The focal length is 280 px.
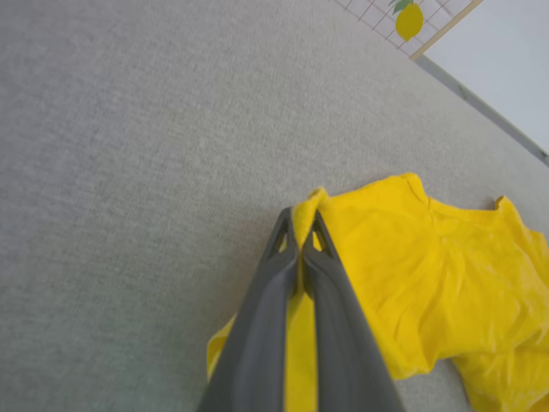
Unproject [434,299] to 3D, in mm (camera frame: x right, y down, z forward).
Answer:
(98, 57, 164)

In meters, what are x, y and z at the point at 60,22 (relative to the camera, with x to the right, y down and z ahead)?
(-0.121, -0.104, 0.154)

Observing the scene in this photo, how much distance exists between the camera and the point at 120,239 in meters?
0.138

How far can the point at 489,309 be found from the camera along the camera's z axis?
170 millimetres

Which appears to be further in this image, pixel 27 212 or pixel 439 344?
pixel 439 344

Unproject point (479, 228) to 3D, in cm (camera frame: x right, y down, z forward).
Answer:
(17.9, 2.0, 23.0)

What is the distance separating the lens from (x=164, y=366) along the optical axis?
13.3 cm

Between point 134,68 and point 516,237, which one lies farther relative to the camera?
point 516,237

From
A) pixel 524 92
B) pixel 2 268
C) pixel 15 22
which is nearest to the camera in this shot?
pixel 2 268

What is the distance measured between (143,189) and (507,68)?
4.337 ft

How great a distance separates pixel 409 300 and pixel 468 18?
1.091 metres

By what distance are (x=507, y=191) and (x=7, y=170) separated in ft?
1.465

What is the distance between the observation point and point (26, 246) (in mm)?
124

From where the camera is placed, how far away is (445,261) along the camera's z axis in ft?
0.575

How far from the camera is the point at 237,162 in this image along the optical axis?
0.171m

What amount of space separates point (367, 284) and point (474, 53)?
3.861 ft

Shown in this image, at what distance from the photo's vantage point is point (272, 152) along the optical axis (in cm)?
18.3

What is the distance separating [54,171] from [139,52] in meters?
0.086

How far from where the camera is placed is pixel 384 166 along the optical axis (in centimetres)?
22.6

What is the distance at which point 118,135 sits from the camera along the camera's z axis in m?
0.149

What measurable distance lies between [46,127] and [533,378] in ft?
1.098

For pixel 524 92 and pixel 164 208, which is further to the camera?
pixel 524 92

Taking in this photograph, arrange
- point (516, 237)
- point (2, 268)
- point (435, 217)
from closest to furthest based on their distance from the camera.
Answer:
point (2, 268) → point (435, 217) → point (516, 237)
